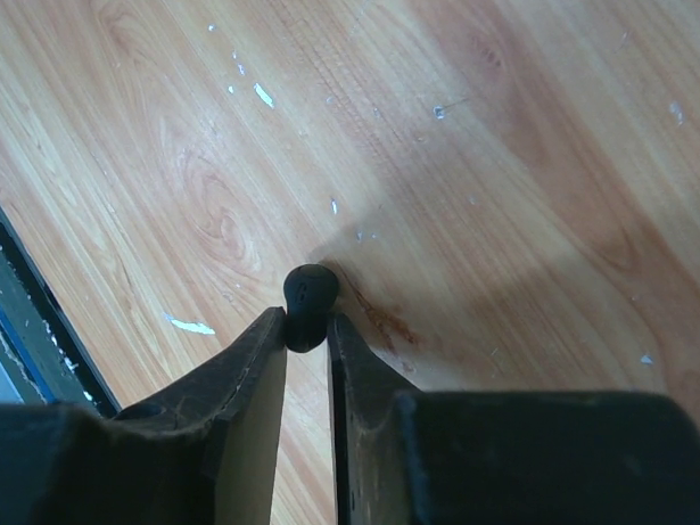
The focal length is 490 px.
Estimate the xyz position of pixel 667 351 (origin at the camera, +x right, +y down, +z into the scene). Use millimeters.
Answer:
(65, 18, 103)

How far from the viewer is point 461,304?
0.126 m

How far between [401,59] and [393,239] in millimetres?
44

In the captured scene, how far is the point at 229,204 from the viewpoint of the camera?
0.163 m

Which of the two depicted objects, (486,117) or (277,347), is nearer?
(486,117)

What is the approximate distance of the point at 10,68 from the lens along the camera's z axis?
0.217 metres

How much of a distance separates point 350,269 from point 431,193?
35 millimetres

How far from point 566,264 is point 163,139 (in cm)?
13.8

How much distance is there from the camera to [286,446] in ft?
0.629

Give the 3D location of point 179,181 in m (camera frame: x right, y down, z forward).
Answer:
(-0.062, -0.029, 0.174)

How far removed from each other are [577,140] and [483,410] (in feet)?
0.267

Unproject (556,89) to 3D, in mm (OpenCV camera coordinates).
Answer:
(40, -34, 98)

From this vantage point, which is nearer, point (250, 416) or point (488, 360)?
point (250, 416)

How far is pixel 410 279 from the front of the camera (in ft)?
0.433

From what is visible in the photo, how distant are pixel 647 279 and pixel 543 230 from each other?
2.2 centimetres

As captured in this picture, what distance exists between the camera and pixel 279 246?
15.6 cm

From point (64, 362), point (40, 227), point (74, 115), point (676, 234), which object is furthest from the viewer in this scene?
point (64, 362)

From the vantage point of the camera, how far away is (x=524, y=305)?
11.7cm

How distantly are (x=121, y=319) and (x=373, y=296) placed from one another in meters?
0.155

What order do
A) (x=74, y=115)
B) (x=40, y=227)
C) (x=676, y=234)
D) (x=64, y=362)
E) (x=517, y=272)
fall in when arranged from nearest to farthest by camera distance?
1. (x=676, y=234)
2. (x=517, y=272)
3. (x=74, y=115)
4. (x=40, y=227)
5. (x=64, y=362)

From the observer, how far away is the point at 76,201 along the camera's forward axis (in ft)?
0.733

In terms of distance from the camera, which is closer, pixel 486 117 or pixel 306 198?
pixel 486 117

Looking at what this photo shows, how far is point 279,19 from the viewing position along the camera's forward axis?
128mm
